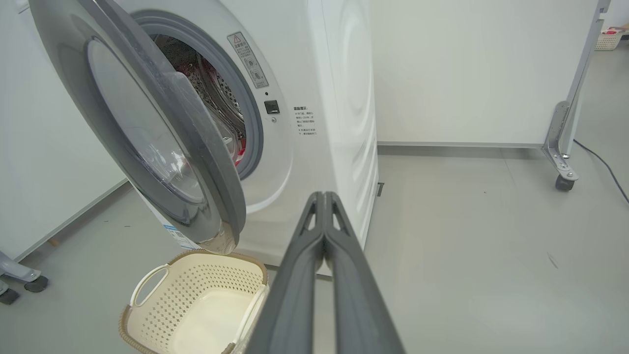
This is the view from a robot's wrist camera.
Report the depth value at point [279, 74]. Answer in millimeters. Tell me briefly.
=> The range from the camera to point [279, 74] is 308 millimeters.
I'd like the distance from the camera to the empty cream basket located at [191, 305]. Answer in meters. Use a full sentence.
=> The empty cream basket located at [191, 305] has a depth from the camera of 0.572 meters.
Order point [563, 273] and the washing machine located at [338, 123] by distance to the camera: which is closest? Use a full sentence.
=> Between point [563, 273] and the washing machine located at [338, 123], the lens is nearest to the washing machine located at [338, 123].
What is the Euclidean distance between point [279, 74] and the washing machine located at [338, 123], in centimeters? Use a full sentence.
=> Between point [279, 74] and the washing machine located at [338, 123], the distance is 11.1 centimeters.
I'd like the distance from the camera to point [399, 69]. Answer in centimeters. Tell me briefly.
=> Looking through the camera, point [399, 69] is about 76.6 centimeters away.
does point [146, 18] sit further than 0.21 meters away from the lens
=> Yes.
